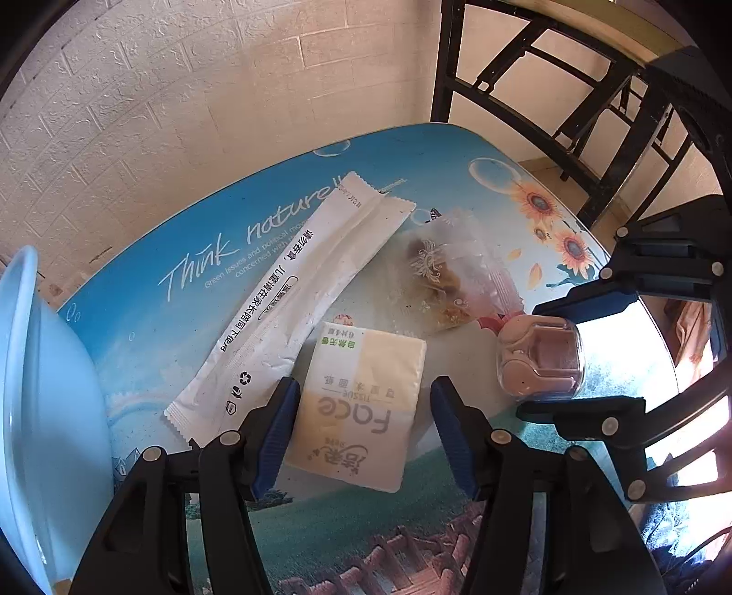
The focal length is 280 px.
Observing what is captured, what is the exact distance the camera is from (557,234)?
0.166 m

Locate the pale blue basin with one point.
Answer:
(41, 389)

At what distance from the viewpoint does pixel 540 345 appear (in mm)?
107

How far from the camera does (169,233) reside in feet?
0.605

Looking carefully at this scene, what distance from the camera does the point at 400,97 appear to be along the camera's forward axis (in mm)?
515

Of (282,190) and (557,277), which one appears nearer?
(557,277)

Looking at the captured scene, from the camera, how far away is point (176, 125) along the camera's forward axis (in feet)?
1.136

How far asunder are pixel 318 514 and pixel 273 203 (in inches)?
7.68

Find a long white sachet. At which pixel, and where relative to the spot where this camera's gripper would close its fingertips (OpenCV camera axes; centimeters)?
[298, 302], offset (-3.2, -3.8, 0.1)

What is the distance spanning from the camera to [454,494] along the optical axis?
102 mm

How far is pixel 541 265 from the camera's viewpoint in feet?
0.504

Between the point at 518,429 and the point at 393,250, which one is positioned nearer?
the point at 518,429

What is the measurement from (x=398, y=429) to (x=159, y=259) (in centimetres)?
20.4

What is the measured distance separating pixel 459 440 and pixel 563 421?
0.052 metres

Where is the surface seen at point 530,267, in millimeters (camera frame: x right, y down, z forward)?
(103, -27, 154)

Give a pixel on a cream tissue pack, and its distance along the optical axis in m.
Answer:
[362,398], 0.103 m

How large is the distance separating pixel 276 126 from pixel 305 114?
64mm

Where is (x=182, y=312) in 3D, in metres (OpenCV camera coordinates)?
(-0.115, 0.001, 0.150)

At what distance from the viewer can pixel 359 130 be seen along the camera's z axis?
561 mm

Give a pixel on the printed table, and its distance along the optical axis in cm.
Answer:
[183,321], 14.7 cm

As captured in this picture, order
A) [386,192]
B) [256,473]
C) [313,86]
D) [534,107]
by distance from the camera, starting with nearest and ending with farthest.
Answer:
[256,473], [386,192], [313,86], [534,107]

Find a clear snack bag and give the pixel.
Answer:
(444, 275)
